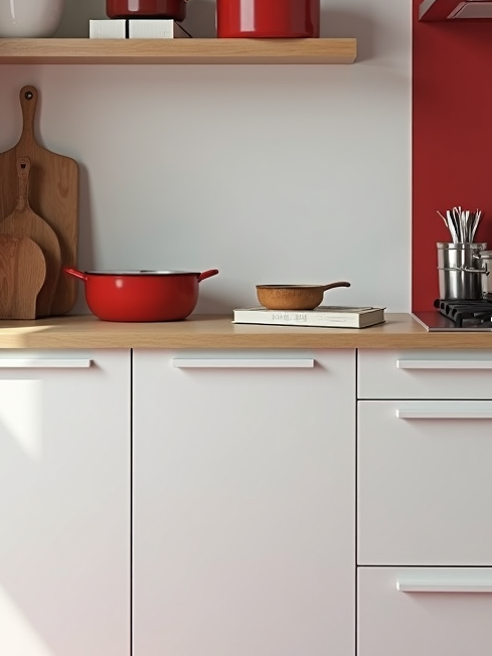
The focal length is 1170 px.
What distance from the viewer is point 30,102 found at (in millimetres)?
2995

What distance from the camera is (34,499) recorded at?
246 cm

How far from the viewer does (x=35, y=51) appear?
9.07ft

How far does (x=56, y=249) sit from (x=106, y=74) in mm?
466

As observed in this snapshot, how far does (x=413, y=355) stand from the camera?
2.42 metres

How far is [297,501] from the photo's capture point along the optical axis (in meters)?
2.44

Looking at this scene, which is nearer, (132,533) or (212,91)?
(132,533)

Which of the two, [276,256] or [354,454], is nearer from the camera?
[354,454]

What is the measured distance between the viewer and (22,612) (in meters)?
2.47

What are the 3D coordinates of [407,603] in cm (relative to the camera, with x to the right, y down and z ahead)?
(34, 58, 244)

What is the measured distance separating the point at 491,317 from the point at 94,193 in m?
1.11

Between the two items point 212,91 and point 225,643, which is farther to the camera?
point 212,91

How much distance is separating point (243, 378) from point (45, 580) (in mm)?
598

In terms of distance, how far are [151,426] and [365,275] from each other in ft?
2.73

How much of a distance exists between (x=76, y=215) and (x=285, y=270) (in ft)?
1.81

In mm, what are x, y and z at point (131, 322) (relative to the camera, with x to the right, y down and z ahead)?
(-262, -13, 2675)

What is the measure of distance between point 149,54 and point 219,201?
44 centimetres

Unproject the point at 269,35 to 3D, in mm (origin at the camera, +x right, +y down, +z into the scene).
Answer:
(54, -679, 2723)

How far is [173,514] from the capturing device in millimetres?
2450

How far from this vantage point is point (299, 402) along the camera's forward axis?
2436 mm

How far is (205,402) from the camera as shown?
2439 mm
